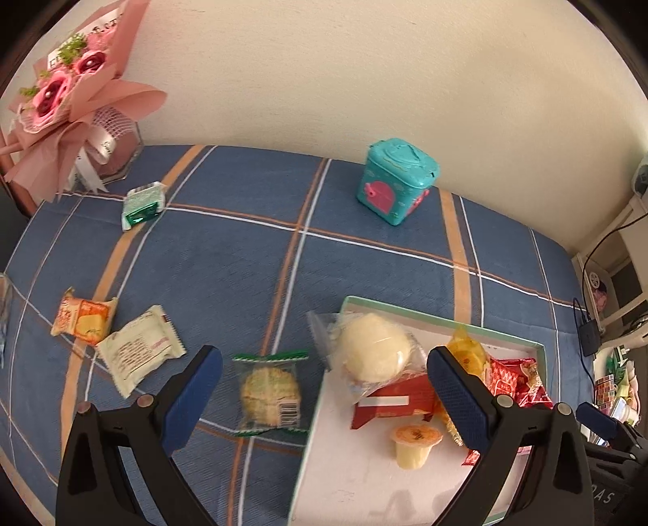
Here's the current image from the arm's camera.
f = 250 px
[request] Find the distance between the white packet seen at (138, 350) and the camera. In millimeters, please. No need to be exact.
[reply] 179
[request] Give the depth of the green packet seen at (142, 204) relative to the camera. In millimeters, please. No need to be exact.
[reply] 254
[request] What is the direct line distance between the jelly cup seen at (413, 443) and the teal toy box seen at (395, 180) in millimeters? No need to be exact.
[reply] 263
[request] Which is at a greater distance from the camera, the teal toy box seen at (395, 180) or the bagged round bun seen at (373, 352)?
[reply] teal toy box
[request] Which is closest to the camera between the green-edged cookie packet seen at (269, 391) and point (202, 268)?
[reply] green-edged cookie packet seen at (269, 391)
[request] dist point (202, 268) to the white packet seen at (138, 350) in millimeters? No need to be exact.
[reply] 113
